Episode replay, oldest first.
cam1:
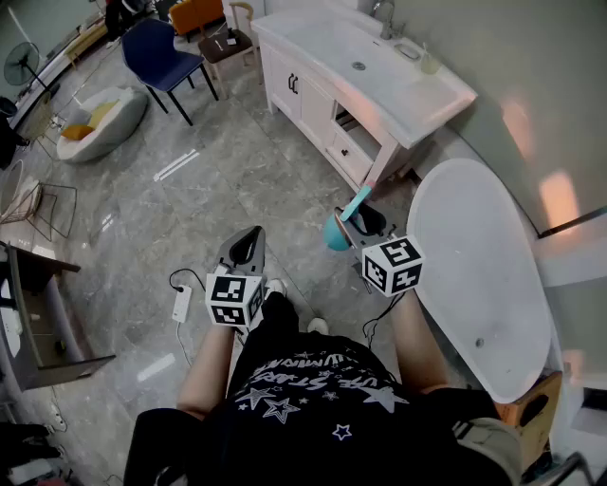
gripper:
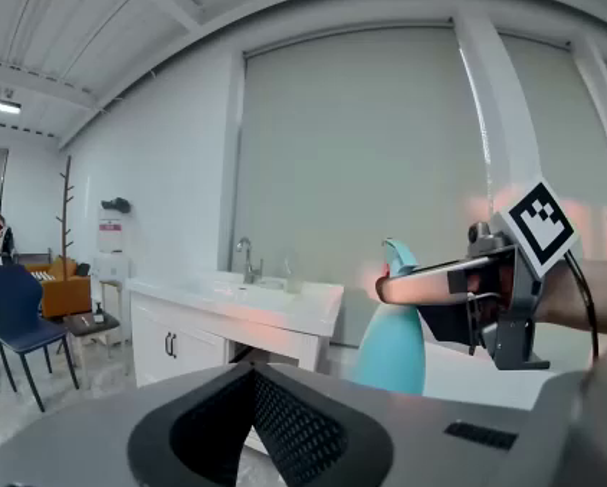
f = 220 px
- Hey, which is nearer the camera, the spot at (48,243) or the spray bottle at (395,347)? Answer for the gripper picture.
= spray bottle at (395,347)
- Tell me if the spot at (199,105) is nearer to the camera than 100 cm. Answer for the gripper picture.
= nope
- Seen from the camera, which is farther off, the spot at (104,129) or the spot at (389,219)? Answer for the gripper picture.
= spot at (104,129)
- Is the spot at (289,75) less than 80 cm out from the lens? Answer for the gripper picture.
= nope
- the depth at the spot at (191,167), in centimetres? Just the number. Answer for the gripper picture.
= 138
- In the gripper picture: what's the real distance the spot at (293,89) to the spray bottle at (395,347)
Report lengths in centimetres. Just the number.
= 165
